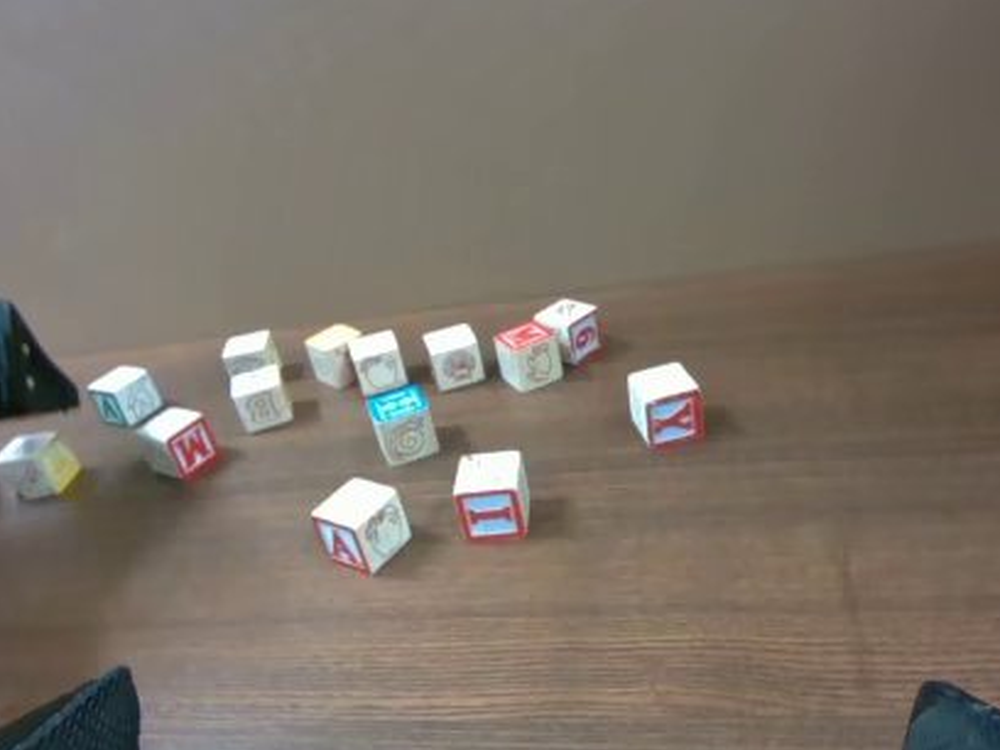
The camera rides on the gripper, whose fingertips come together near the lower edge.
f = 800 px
whats the distance gripper tips -> the pale cube at pixel (662,390) -> 320 mm
how far is the blue-sided cube at pixel (400,410) in front of gripper along the direction its pointing -> 325 mm
How far left/right must the TCP travel to sit in line with the blue-sided cube at pixel (400,410)? -> Left: 68 mm
